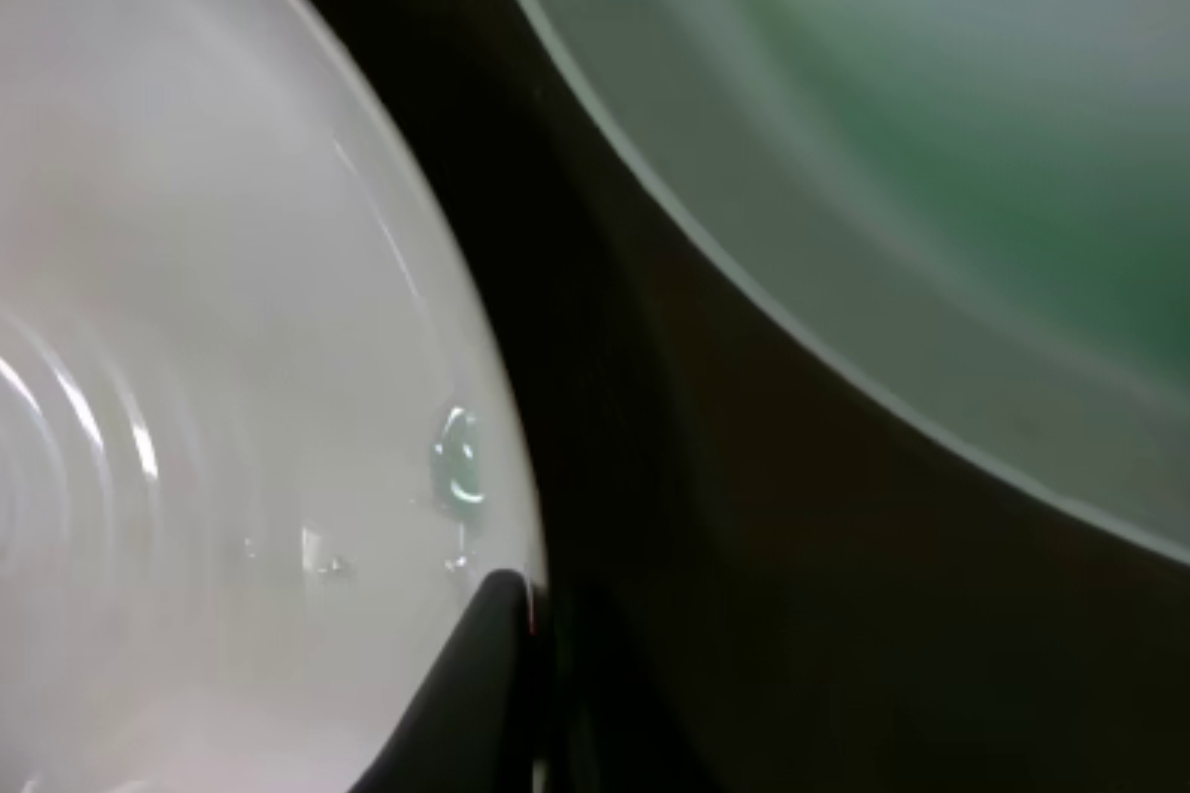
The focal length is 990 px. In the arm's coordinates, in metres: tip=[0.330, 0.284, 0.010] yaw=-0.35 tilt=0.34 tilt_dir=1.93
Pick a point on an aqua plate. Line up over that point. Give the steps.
Aqua plate: at (1097, 49)
Going straight down, the gripper lands at: (569, 552)
Gap right in the image: about 0.048 m
Gap up in the image: about 0.054 m
Image right, in the arm's axes = (cos(yaw), sin(yaw)) = (cos(-0.35), sin(-0.35)) = (0.939, -0.343)
Image up, in the arm's axes = (-sin(yaw), cos(yaw)) = (0.343, 0.939)
Move = gap right * image right + gap up * image up = 0.048 * (0.939, -0.343) + 0.054 * (0.343, 0.939) = (0.064, 0.034) m
Goal = tip + move = (0.330, 0.284) + (0.064, 0.034) = (0.394, 0.318) m
Length of the move = sqrt(0.064^2 + 0.034^2) = 0.072 m
Lined up to begin with (within 0.02 m)? 0.072 >= 0.02, so no
